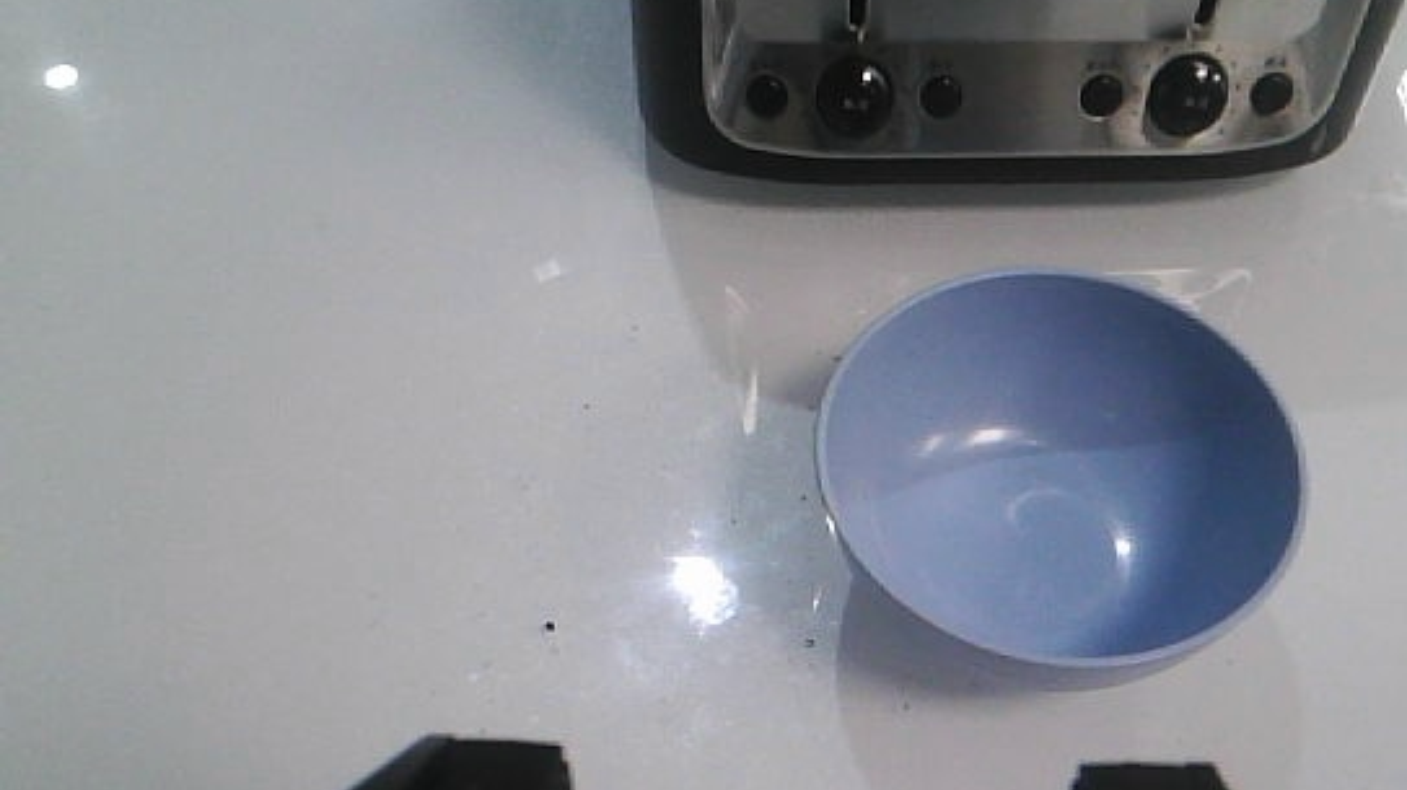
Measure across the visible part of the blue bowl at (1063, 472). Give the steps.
True span ~ 13.2 cm
Opposite edges: (827, 391), (1291, 546)
Span in pixels = sqrt((1291 - 827)**2 + (546 - 391)**2) = 489 px
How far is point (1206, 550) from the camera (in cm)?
36.9
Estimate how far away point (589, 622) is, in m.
0.38
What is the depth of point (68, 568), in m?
0.39
